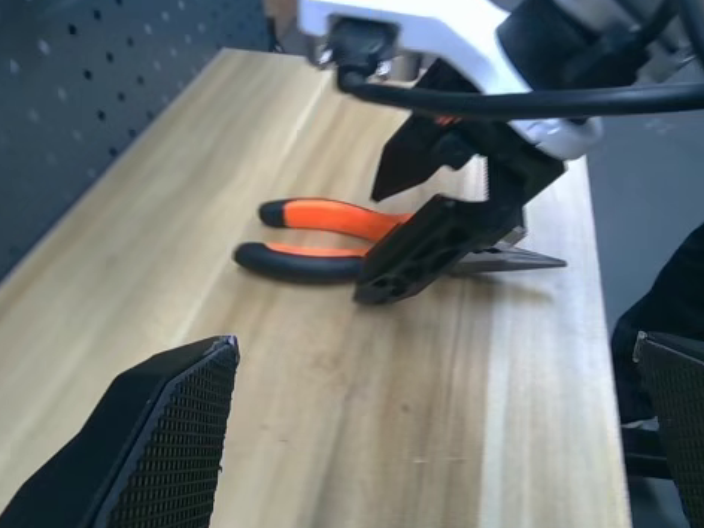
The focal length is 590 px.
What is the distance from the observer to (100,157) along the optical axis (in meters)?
0.35

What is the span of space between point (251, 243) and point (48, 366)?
0.336ft

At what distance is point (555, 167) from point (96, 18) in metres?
0.27

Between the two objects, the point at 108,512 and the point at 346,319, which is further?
the point at 346,319

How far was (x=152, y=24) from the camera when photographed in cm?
38.9

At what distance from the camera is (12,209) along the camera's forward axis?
28.7 cm

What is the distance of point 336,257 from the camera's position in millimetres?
283

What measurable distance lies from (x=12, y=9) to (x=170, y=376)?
0.873 feet

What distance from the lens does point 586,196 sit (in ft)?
1.11

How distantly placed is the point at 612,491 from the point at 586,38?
157mm

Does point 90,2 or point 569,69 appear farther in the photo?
point 90,2

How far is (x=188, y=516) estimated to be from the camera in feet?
0.26

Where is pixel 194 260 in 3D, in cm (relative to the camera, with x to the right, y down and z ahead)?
(-7.8, -0.1, 29.8)

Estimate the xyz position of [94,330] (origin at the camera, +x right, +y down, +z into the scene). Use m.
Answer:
(-0.112, 0.029, 0.263)

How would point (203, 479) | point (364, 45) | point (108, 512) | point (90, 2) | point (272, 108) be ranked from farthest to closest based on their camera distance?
point (272, 108) → point (90, 2) → point (364, 45) → point (203, 479) → point (108, 512)

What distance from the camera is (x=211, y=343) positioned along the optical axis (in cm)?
9.8

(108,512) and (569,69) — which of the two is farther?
(569,69)

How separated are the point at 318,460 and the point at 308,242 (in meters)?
0.13

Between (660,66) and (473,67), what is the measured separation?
0.191 ft

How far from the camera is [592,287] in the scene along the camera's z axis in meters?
0.28

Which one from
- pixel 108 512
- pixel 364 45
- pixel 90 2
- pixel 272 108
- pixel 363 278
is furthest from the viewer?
pixel 272 108

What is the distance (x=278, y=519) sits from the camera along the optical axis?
0.20m

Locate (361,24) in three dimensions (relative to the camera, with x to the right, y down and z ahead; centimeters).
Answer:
(0.3, -7.3, 18.3)
